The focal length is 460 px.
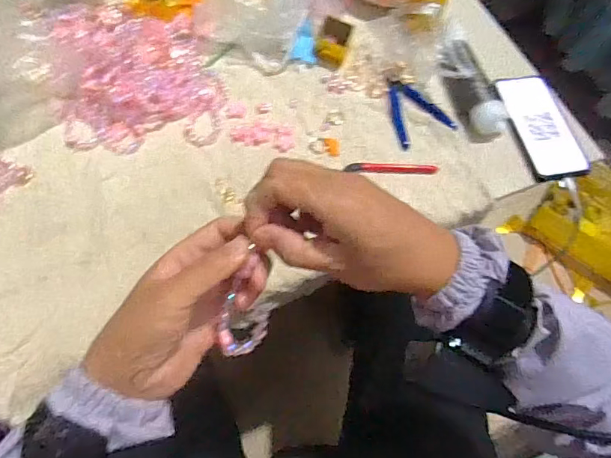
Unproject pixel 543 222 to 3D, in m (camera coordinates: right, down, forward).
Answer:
(0.544, -0.018, 1.022)

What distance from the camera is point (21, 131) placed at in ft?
1.793

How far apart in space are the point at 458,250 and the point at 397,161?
27.3cm

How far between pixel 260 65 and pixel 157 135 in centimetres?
16.5

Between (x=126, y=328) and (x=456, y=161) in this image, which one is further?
(x=456, y=161)

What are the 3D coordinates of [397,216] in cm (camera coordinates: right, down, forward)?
(5.8, -0.9, 28.3)

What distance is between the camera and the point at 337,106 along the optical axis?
578 mm

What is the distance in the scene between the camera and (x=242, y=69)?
1.978 feet

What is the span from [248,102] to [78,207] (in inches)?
9.15

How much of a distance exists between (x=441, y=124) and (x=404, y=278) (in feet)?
1.148

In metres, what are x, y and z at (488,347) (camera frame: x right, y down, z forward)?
(0.119, 0.075, 0.297)

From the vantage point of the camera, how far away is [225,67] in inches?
23.50

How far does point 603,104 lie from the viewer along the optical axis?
102.8 centimetres

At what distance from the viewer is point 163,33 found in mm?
574

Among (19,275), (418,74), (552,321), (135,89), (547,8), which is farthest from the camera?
(547,8)

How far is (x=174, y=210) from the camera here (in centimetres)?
51.8

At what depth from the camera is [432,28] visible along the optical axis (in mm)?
573

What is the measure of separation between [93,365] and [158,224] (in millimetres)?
243

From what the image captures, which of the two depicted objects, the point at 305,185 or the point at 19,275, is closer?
the point at 305,185

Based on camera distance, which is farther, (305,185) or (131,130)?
(131,130)

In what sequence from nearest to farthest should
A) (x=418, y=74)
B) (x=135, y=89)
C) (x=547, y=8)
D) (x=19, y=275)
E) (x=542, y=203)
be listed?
(x=19, y=275)
(x=135, y=89)
(x=418, y=74)
(x=542, y=203)
(x=547, y=8)

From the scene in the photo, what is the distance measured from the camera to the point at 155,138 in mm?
551

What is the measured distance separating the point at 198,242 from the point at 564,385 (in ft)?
0.822
